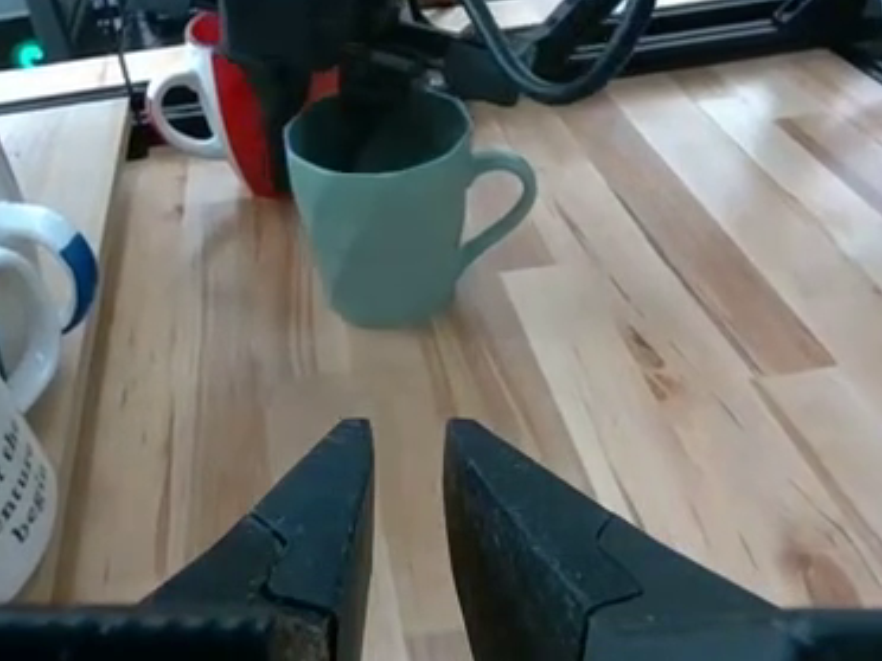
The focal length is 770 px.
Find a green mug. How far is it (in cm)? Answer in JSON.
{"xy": [397, 212], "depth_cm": 33.6}
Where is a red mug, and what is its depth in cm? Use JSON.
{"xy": [243, 140], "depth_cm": 46.5}
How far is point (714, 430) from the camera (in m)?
0.329
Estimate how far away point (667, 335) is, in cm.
37.4
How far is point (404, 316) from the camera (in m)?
0.390
